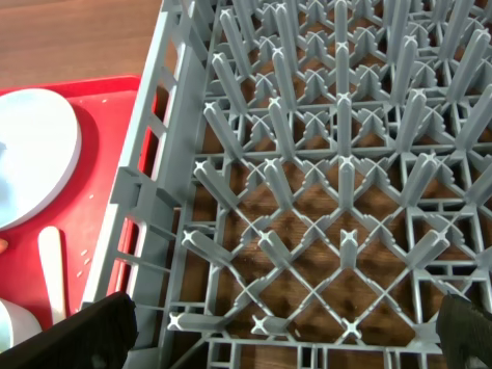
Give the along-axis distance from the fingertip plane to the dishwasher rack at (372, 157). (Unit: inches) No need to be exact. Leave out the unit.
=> 9
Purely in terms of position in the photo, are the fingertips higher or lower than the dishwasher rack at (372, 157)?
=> lower
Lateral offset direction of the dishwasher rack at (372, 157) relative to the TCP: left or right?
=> right
